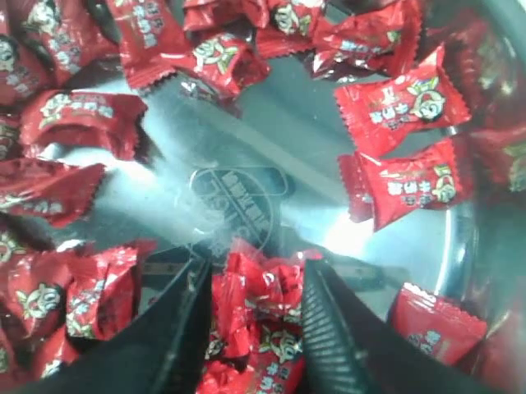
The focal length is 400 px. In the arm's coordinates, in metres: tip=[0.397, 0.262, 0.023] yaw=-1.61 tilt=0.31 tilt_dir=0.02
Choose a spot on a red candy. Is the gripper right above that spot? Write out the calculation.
Red candy: at (384, 111)
Spot straight below the gripper: (260, 270)
Gap right in the picture: about 0.043 m
Gap up in the picture: about 0.056 m
Picture right, in the arm's axes = (cos(yaw), sin(yaw)) = (cos(-1.61), sin(-1.61)) = (-0.039, -0.999)
Picture up, in the arm's axes = (-sin(yaw), cos(yaw)) = (0.999, -0.039)
Move = gap right * picture right + gap up * picture up = 0.043 * (-0.039, -0.999) + 0.056 * (0.999, -0.039) = (0.054, -0.045) m
Goal = tip + move = (0.397, 0.262) + (0.054, -0.045) = (0.451, 0.217) m
Distance to move = sqrt(0.054^2 + (-0.045)^2) = 0.070 m
Lined up (within 0.02 m)? 0.070 >= 0.02, so no
